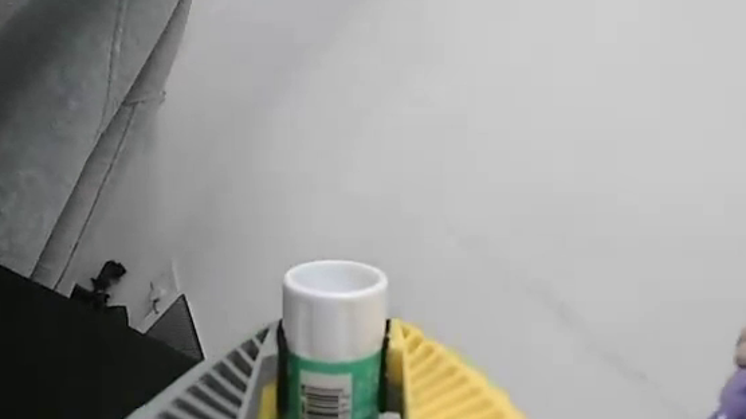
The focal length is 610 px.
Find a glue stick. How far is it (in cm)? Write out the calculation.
Position in the image: (330, 340)
Opposite edges: (287, 377), (379, 377)
Apparent span = 379 - 287 = 92 px
Physical span ≈ 1.9 cm
Distance = focal length * physical span / apparent span = 610 * 1.9 / 92 = 12.6 cm
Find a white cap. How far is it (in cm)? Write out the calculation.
Position in the image: (340, 305)
Opposite edges: (283, 311), (385, 311)
Apparent span = 385 - 283 = 102 px
Physical span ≈ 2.0 cm
Distance = focal length * physical span / apparent span = 610 * 2.0 / 102 = 12.0 cm
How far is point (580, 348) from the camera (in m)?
0.75
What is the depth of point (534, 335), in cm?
79.6
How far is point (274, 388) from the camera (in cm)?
11.2
